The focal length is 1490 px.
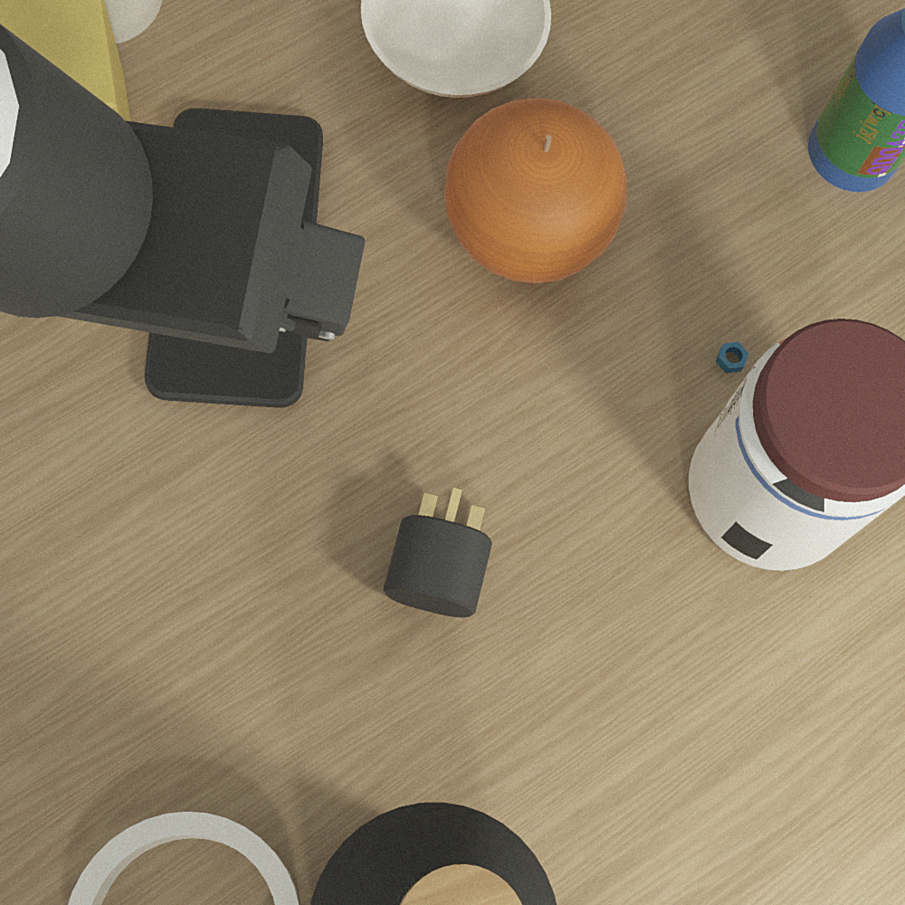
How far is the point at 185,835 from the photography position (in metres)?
0.609

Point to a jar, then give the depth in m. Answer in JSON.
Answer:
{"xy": [805, 446], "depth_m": 0.569}

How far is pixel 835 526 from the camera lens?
59.9 centimetres

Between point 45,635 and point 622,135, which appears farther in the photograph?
point 622,135

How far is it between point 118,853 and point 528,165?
1.102 ft

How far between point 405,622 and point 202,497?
108mm

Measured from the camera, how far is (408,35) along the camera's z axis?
0.747 meters

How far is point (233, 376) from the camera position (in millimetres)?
682

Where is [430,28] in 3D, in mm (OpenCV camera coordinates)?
(-11, -214, 750)

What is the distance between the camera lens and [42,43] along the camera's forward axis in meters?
0.638

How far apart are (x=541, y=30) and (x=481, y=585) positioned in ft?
0.913

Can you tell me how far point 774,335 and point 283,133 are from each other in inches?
10.09

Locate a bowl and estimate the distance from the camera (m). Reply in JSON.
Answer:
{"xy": [457, 42], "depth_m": 0.748}

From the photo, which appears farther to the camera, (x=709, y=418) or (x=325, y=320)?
(x=709, y=418)

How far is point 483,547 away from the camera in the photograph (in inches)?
25.31

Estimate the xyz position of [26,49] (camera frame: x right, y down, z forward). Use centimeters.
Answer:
(-9.2, -8.7, 32.3)

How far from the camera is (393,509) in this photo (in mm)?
676

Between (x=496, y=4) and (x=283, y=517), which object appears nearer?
(x=283, y=517)

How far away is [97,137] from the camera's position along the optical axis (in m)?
0.344
